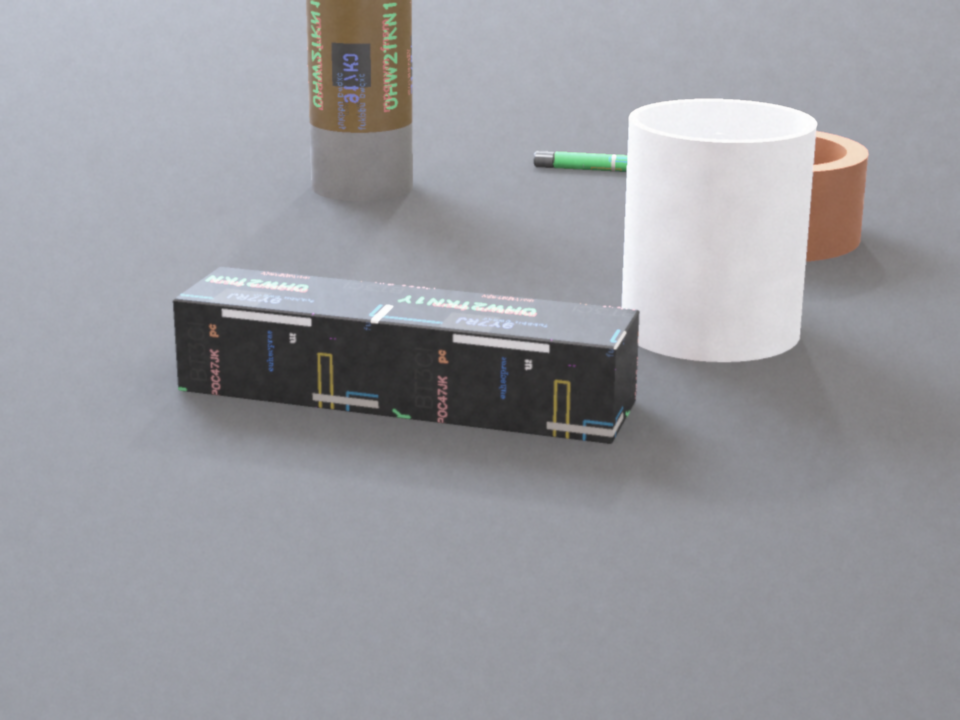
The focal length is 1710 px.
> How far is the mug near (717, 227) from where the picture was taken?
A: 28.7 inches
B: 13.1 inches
A
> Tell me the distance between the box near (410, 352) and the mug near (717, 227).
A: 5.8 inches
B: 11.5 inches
A
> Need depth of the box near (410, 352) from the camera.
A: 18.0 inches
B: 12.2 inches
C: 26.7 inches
C
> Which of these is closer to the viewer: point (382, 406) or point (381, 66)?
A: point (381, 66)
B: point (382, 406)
B
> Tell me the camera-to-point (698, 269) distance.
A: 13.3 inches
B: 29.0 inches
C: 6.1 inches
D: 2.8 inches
B
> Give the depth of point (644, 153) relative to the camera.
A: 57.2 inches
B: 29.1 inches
B
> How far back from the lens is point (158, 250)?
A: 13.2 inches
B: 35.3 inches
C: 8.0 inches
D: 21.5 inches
B
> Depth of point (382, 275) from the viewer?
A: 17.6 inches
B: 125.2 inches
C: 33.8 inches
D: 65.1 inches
C
